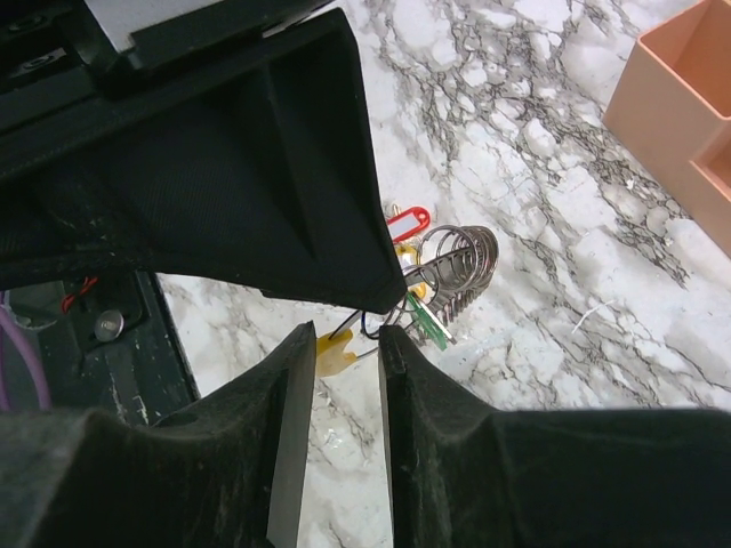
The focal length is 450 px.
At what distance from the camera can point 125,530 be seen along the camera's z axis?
37 millimetres

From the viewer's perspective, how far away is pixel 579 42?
1.356 feet

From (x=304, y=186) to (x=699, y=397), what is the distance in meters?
0.331

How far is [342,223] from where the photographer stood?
4.62 inches

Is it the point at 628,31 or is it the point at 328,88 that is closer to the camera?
the point at 328,88

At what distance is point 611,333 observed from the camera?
0.330 m

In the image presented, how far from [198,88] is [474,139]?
36.4 centimetres

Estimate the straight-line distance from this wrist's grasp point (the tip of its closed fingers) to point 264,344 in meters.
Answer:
0.253

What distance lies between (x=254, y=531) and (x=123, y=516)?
0.138ft

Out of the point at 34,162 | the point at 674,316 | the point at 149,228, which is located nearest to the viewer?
the point at 34,162

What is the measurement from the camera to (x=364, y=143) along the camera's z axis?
0.356 feet

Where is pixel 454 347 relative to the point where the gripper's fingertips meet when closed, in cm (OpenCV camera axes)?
(7.4, 3.8, 20.2)

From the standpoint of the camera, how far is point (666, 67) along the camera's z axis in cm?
29.2

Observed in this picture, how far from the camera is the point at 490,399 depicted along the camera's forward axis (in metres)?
0.334

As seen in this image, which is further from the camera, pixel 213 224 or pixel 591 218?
pixel 591 218

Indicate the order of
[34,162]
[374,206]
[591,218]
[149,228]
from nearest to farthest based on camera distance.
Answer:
[34,162] → [149,228] → [374,206] → [591,218]

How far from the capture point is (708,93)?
0.342 m

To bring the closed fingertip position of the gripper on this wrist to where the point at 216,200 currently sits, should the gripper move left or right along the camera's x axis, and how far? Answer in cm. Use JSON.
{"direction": "left", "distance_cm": 2.4}

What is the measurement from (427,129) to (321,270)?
0.339 meters

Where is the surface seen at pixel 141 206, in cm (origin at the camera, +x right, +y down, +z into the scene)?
(-4.1, -1.3, 8.2)

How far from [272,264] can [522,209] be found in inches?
12.38

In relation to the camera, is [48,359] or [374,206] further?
[48,359]

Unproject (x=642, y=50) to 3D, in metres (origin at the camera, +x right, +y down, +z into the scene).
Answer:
(0.187, -0.153, 0.303)

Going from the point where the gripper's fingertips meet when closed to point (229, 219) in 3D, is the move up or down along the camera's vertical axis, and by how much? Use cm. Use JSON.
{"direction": "up", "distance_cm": 3.0}

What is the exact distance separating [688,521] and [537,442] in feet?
0.034

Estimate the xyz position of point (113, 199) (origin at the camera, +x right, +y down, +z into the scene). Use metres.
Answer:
(-0.043, -0.013, 0.075)

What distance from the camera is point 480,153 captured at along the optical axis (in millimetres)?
399
